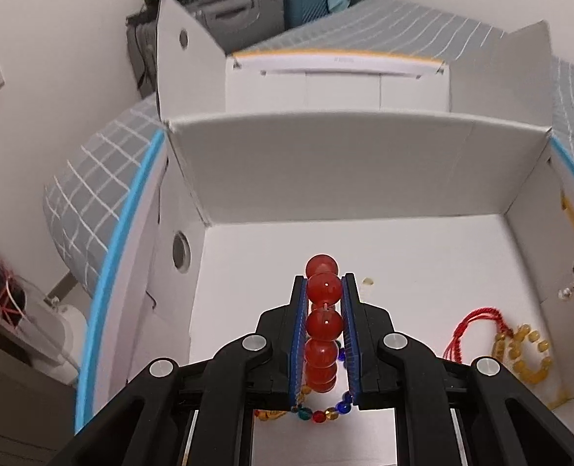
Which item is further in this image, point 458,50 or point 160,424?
point 458,50

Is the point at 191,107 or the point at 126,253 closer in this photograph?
the point at 126,253

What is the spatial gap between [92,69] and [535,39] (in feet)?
3.199

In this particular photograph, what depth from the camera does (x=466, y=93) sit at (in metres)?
0.332

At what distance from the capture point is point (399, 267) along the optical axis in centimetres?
25.0

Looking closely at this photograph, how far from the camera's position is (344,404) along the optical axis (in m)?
0.186

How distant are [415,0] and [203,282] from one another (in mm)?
1295

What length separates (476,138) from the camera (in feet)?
0.654

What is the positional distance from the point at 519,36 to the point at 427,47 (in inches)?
23.21

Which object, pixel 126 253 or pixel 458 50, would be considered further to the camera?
pixel 458 50

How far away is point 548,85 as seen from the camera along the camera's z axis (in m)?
0.175

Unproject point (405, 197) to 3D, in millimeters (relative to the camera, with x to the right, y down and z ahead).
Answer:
(107, -32, 258)

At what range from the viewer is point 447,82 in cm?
37.5

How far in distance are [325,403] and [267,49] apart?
0.728 m

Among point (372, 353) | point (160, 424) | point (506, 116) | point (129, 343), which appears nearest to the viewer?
point (160, 424)

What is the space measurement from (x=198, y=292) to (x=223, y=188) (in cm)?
9.2

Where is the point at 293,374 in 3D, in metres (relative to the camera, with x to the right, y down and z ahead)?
(0.001, 0.035, 0.069)

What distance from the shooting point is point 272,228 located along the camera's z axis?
284 millimetres

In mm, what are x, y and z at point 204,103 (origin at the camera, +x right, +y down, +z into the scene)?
(-91, -136, 293)

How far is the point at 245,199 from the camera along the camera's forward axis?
262mm

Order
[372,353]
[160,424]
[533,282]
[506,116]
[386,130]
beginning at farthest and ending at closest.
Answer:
[506,116]
[533,282]
[386,130]
[372,353]
[160,424]

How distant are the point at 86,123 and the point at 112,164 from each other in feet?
1.802

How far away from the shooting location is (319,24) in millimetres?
766
